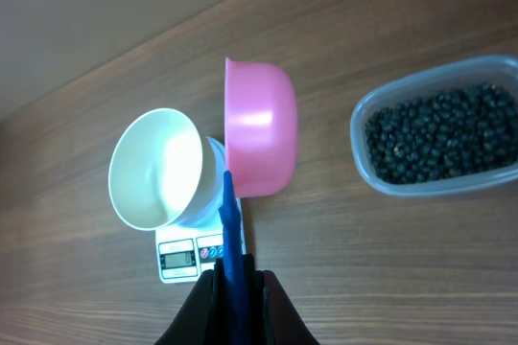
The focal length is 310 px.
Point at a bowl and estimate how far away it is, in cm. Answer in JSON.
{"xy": [500, 70], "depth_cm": 28.2}
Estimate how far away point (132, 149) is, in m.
0.47
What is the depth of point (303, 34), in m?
0.47
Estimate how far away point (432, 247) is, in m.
0.34
